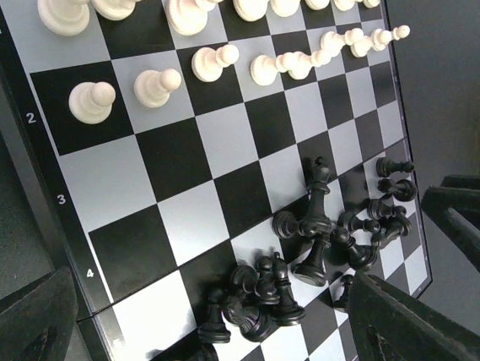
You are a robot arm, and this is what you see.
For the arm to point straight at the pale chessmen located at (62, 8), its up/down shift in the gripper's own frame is 7 cm up.
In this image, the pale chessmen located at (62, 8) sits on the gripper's left.
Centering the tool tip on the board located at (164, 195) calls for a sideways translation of 2 cm left.
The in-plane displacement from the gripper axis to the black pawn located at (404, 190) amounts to 14 cm right and 4 cm down.
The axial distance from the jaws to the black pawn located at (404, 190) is 15 cm.
